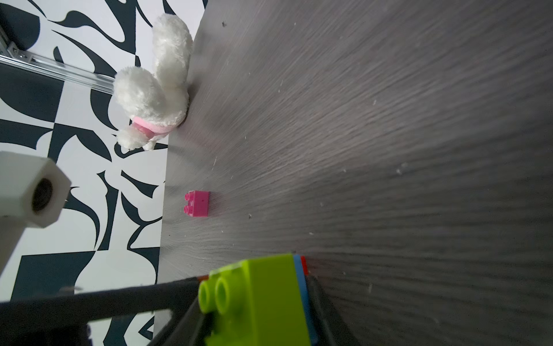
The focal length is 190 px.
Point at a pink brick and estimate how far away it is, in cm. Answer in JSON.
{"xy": [197, 203], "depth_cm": 25.4}
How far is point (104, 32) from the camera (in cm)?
49.3
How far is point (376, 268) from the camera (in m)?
0.079
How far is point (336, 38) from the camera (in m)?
0.110
